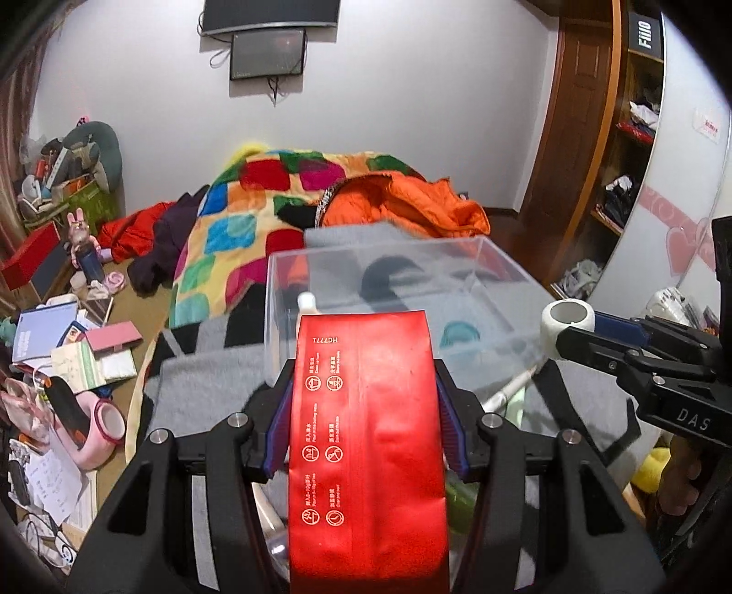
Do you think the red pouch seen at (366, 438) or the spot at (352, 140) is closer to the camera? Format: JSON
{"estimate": "red pouch seen at (366, 438)"}

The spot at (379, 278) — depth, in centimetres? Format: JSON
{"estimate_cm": 32.4}

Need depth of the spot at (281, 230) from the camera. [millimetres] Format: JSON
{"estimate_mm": 613}

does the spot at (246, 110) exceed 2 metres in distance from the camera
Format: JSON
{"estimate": false}

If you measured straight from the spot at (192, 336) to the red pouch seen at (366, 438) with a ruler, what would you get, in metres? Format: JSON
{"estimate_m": 0.265}

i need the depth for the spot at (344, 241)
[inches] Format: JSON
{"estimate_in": 17.1}

